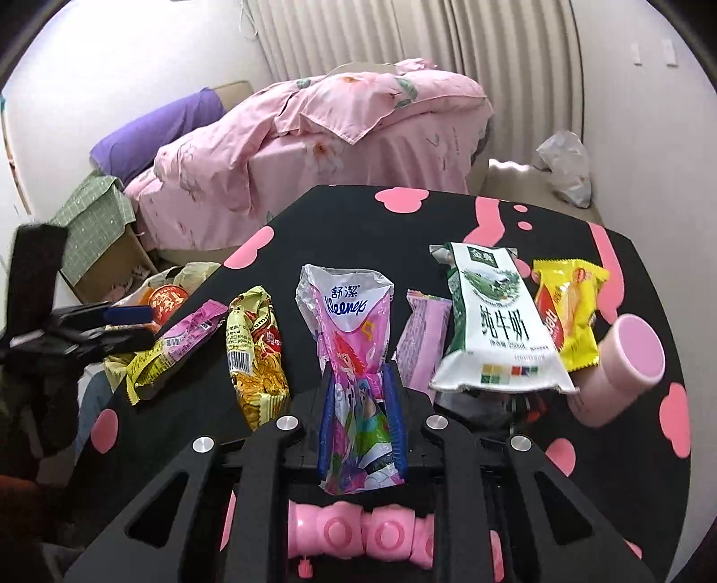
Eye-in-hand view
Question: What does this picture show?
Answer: A black gripper holds a colorful pink packet over a black table with pink patches, with other wrappers around it and a bed behind.

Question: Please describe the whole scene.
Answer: Several packets and wrappers, along with a pink container, sit on a black tabletop decorated with pink patches in a bedroom. In the middle, a black gripper is closed around a pink packet, and a segmented pink object is at the bottom. Behind the table are a bed with pink floral bedding, a long purple pillow and pale curtains.

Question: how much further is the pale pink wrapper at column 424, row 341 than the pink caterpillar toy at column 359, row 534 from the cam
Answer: 0.081 meters.

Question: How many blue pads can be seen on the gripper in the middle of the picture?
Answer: There are two blue pads on it.

